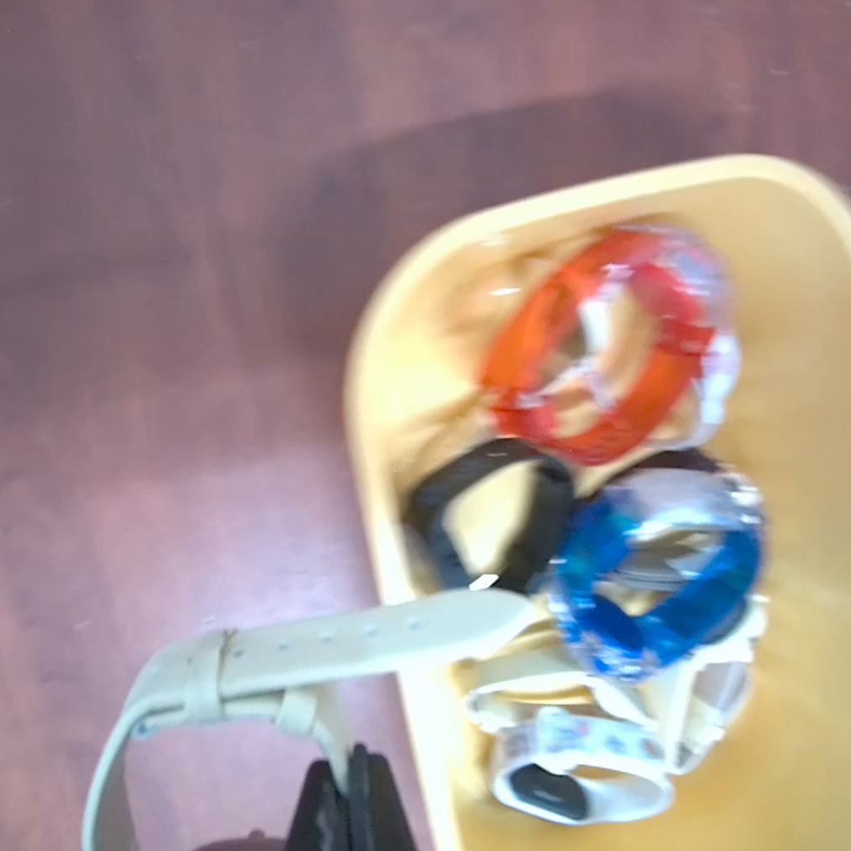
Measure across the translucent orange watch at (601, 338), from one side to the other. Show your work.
Actual size ~ 6.6 cm
Edge pixels: (539, 286), (677, 402)
Size in pixels = sqrt((677 - 539)**2 + (402 - 286)**2) = 180 px
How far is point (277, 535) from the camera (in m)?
0.229
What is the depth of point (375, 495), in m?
0.169
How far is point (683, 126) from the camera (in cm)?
22.1
